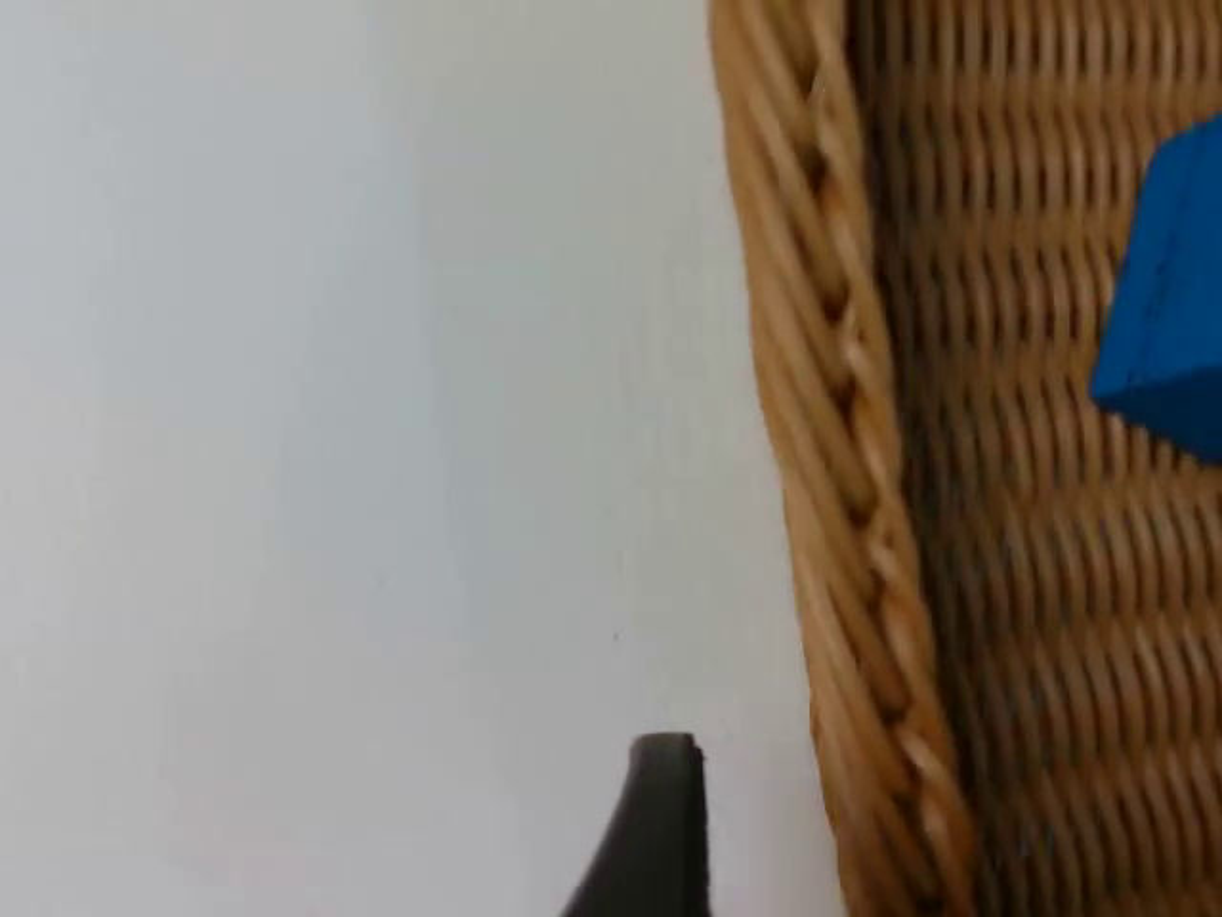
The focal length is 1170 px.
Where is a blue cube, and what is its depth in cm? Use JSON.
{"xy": [1171, 325], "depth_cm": 20.2}
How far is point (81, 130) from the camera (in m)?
0.18
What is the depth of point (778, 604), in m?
0.21
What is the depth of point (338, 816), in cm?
19.1
